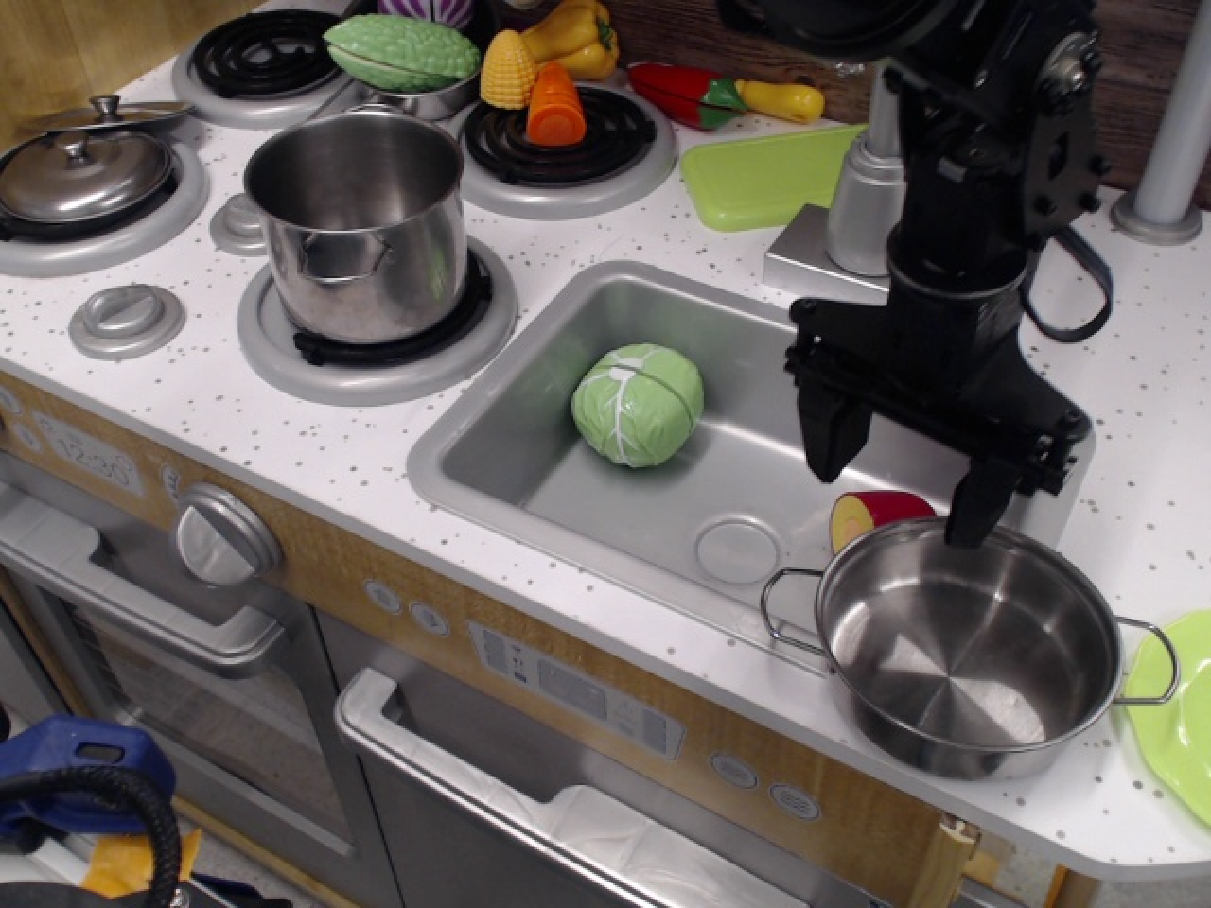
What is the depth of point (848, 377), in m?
0.392
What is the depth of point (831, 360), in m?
0.390
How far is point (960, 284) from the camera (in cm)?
32.5
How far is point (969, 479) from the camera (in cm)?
37.0
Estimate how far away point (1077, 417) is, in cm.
35.0
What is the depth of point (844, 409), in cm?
40.1
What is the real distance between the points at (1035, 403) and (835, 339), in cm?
6.6
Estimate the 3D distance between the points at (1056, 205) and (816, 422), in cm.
11.7
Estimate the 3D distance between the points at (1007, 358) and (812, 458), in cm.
8.0
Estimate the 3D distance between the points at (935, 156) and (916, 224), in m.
0.023
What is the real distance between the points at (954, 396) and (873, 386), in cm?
3.6
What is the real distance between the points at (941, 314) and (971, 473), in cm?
5.8
